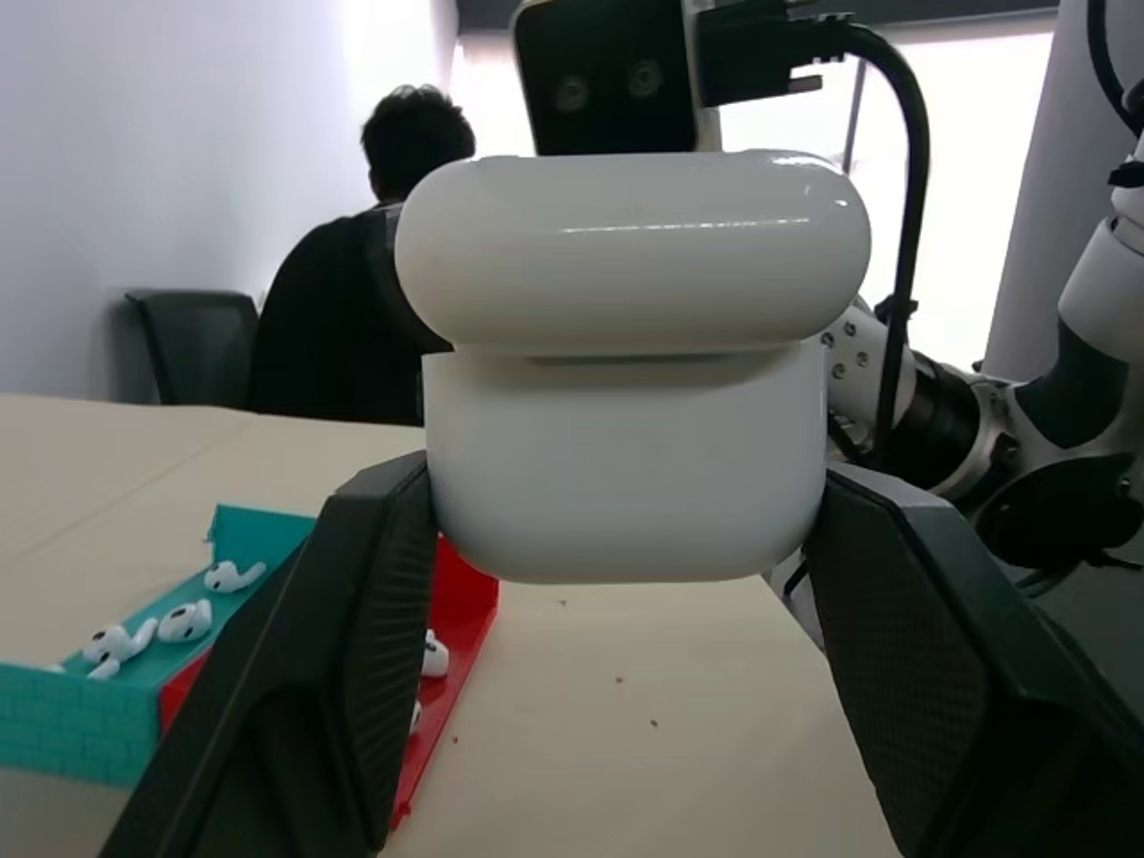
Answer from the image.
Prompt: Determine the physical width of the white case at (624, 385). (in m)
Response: around 0.050 meters

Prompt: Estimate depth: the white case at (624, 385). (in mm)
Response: around 84 millimeters

